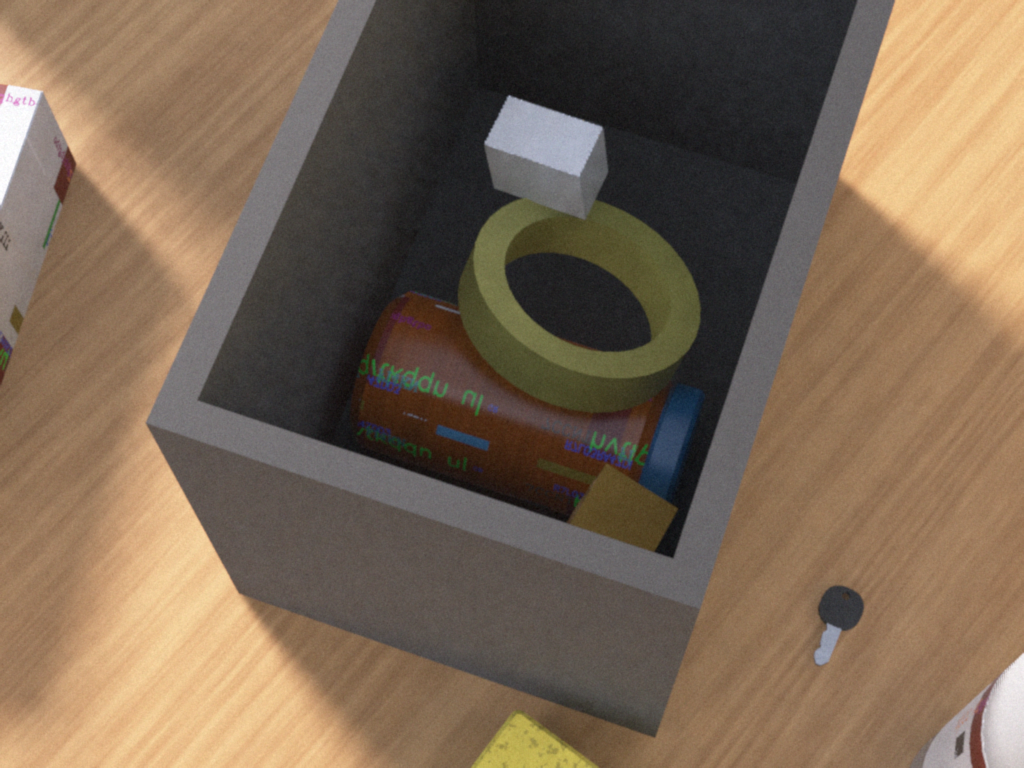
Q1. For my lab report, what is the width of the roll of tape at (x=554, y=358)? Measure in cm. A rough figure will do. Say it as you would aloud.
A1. Ten centimetres.

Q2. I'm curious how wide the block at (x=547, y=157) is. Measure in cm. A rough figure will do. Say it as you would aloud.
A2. Six centimetres.

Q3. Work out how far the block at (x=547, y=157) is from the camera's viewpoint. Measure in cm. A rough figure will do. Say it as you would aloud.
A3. Seventy-six centimetres.

